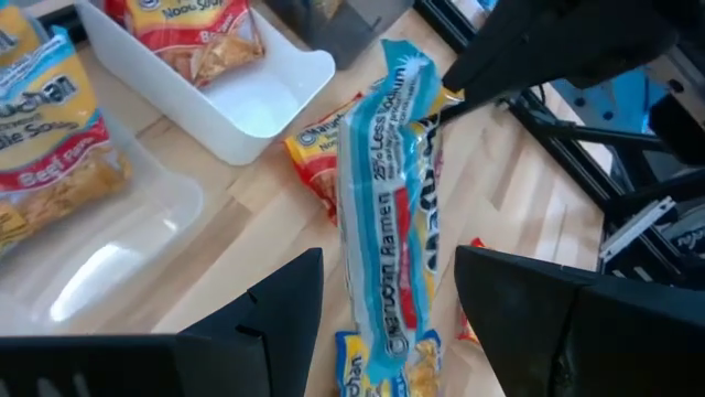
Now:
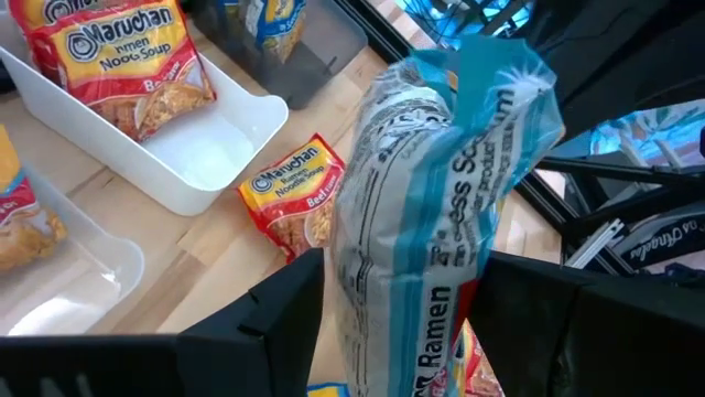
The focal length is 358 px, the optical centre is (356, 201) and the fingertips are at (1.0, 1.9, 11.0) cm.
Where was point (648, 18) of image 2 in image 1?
out of view
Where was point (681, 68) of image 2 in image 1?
out of view
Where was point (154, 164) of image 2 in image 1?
[210, 110]
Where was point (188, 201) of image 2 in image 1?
[238, 150]
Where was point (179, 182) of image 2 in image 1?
[232, 128]
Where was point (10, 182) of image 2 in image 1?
[89, 117]
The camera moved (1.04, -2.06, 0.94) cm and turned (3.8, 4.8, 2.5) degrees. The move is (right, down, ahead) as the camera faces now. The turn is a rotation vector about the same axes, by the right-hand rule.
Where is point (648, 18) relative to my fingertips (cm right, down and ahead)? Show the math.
Match in image 1: out of view, so can't triangulate
Depth ≈ 9.0 cm
Right of the camera ≈ 7.5 cm
Down from the camera ≈ -4.7 cm
Offset = (right, down, depth) − fingertips = (7.5, -4.7, 9.0) − (1.0, 1.9, 11.0) = (6.5, -6.6, -2.0) cm
Between the fingers? no
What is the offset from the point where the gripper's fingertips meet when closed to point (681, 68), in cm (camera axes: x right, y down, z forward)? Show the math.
Match in image 1: out of view, so can't triangulate
Depth ≈ 9.2 cm
Right of the camera ≈ 8.5 cm
Down from the camera ≈ -3.5 cm
Offset = (right, down, depth) − fingertips = (8.5, -3.5, 9.2) − (1.0, 1.9, 11.0) = (7.5, -5.4, -1.8) cm
Between the fingers? no
